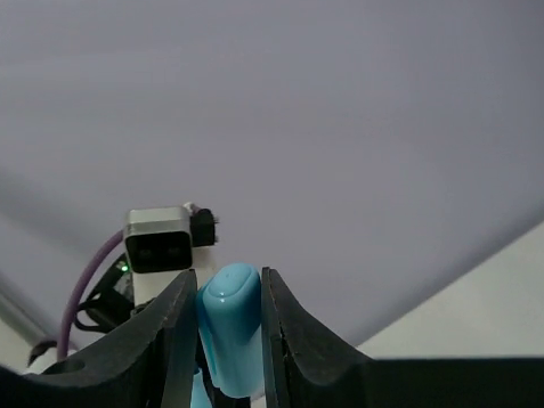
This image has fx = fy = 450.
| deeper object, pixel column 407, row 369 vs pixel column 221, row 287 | pixel column 221, row 287 |
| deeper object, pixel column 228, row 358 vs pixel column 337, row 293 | pixel column 337, row 293 |
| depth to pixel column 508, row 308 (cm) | 61 |
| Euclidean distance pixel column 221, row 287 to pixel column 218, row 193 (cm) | 56 |
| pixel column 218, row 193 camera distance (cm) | 69 |
